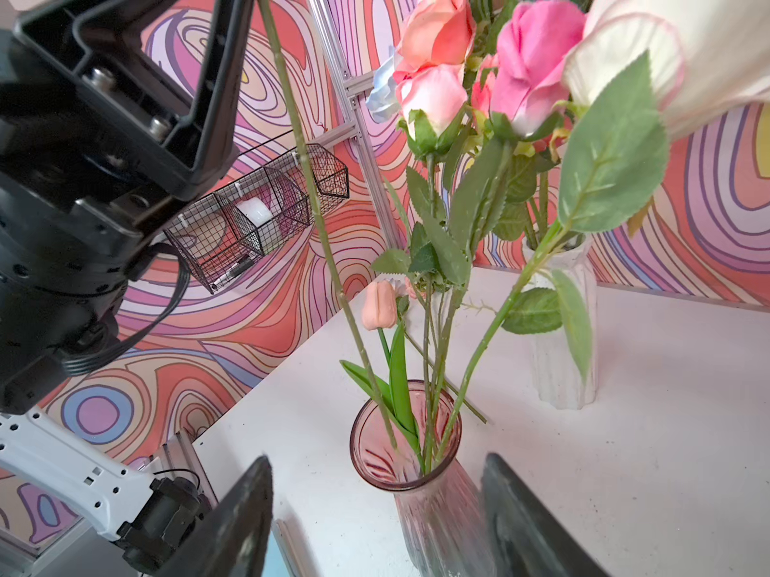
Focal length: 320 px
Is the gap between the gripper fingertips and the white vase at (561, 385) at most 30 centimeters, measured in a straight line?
no

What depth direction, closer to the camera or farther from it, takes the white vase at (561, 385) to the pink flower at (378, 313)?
closer

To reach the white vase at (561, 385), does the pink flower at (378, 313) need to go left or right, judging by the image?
right

